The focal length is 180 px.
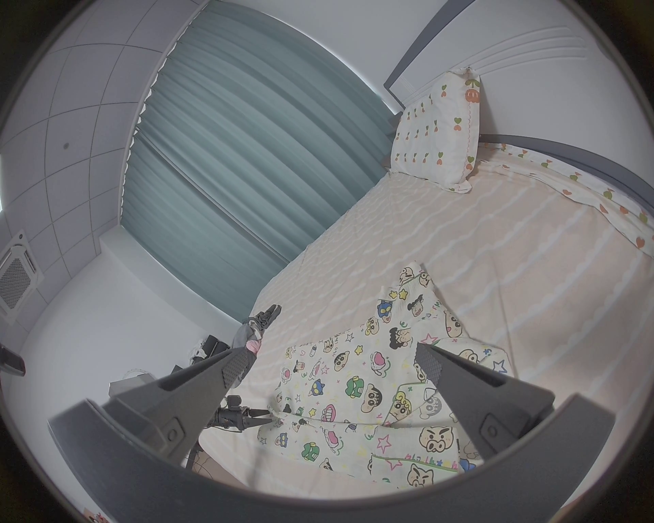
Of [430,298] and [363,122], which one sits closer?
[430,298]

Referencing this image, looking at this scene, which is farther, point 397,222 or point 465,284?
point 397,222

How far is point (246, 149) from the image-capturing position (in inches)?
50.24

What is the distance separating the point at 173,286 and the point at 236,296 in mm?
1056

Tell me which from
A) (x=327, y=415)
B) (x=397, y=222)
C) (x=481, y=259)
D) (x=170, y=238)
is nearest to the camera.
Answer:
(x=481, y=259)

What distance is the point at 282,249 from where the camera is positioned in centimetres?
180.6

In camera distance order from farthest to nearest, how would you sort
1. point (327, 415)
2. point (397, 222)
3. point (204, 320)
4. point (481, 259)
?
point (204, 320), point (397, 222), point (327, 415), point (481, 259)

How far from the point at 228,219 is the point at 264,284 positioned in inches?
34.61

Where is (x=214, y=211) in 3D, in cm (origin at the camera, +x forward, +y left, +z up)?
(160.0, 116.4, 51.8)

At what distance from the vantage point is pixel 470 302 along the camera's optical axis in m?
0.255

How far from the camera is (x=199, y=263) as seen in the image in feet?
6.522

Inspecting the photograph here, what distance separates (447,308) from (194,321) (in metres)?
2.956

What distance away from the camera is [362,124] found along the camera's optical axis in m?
1.160

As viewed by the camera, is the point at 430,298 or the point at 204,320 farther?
the point at 204,320

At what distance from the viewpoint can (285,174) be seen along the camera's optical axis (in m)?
1.394

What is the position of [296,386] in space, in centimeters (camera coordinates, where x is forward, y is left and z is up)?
(45.3, 8.9, -36.9)

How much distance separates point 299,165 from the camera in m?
1.351

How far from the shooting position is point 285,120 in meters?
1.147

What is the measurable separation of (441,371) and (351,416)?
1.086ft

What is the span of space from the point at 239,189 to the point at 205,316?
1.997m

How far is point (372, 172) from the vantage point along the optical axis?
1.388 m

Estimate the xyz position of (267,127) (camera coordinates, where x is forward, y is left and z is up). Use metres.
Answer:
(1.180, 0.483, 1.093)

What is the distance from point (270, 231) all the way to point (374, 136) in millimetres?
1274
